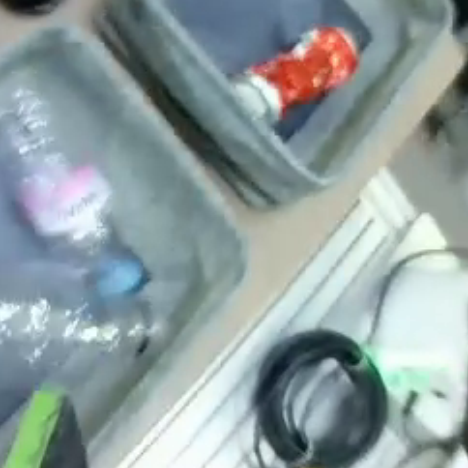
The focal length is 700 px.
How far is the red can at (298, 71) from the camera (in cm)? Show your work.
True span ≈ 4.5 cm
Edges: (287, 53), (315, 99)
Span in pixels = √((315 - 287)² + (99 - 53)²) = 54 px
Distance from the camera = focal length × true span / span in pixels = 700 × 4.5 / 54 = 58.3 cm
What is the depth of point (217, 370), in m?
0.70
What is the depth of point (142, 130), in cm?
46.0
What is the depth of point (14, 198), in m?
0.49
